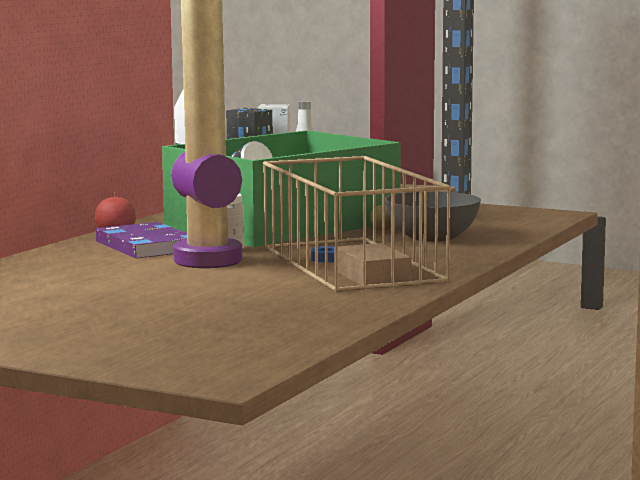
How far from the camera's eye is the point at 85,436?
3.461 m

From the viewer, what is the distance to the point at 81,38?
331.6 centimetres

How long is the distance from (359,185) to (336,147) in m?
0.227

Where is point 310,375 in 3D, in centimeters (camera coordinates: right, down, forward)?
(-1.3, 18.8, 202.3)

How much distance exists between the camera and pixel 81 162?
335.6 centimetres

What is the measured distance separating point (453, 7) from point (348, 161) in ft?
7.399

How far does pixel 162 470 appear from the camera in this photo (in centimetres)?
344.2

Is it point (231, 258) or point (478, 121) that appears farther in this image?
point (478, 121)

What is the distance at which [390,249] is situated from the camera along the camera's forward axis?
259.3 cm

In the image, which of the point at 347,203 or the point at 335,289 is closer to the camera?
the point at 335,289

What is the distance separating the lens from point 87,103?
3.357 m

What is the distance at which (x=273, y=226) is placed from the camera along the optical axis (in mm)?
2770

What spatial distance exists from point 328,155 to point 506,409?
1229 mm

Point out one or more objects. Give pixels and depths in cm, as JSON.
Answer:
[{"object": "bowl", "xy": [457, 213], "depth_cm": 283.9}, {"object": "box", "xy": [373, 264], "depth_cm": 250.4}]

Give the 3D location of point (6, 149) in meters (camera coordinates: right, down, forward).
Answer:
(-0.670, -0.193, 3.115)

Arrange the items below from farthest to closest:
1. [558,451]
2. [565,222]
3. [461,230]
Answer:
[558,451], [565,222], [461,230]

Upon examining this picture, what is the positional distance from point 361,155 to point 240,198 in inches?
13.17

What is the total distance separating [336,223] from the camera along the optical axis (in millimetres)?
2440
